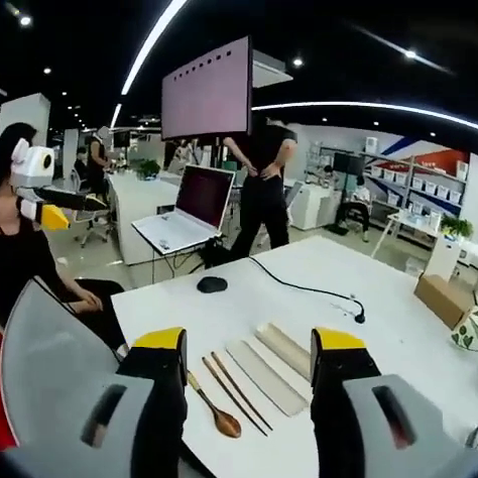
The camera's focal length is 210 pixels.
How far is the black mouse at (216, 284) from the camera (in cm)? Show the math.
True size ≈ 9.7 cm
Opposite edges: (198, 284), (227, 284)
Size in pixels = 227 - 198 = 29 px
Distance from the camera = focal length * true size / size in pixels = 210 * 9.7 / 29 = 70.2 cm
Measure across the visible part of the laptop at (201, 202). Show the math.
True size ≈ 40.3 cm
Opposite edges: (156, 249), (231, 171)
Size in pixels = sqrt((231 - 156)^2 + (249 - 171)^2) = 108 px
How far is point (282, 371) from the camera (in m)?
0.409
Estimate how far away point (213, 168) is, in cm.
86.5
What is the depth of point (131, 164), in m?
4.194
